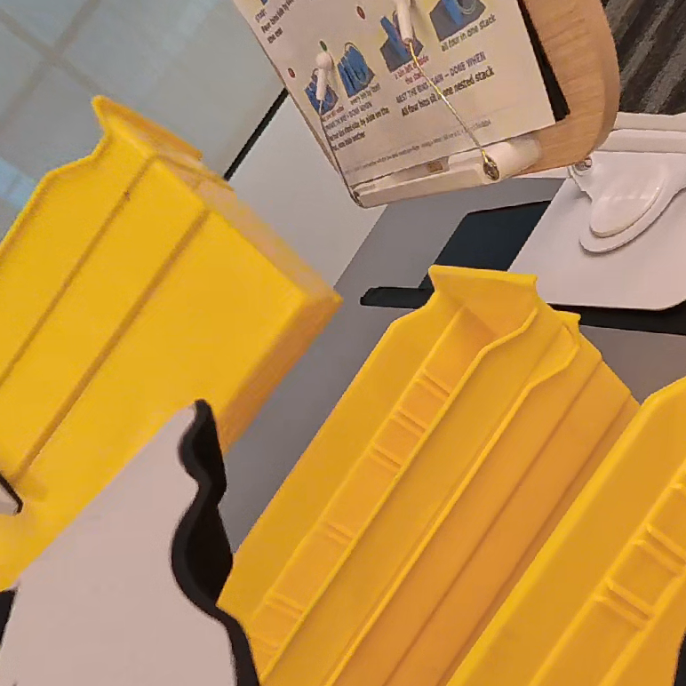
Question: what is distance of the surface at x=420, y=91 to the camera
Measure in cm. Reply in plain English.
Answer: The camera's distance to the surface at x=420, y=91 comes out to 40.6cm.

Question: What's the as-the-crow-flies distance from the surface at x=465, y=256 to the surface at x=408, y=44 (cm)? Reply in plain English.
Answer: Straight-line distance, the surface at x=465, y=256 to the surface at x=408, y=44: 34.9cm.

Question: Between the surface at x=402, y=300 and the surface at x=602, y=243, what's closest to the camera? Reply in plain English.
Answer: Depth-wise, of the surface at x=402, y=300 and the surface at x=602, y=243, the nearer is the surface at x=602, y=243.

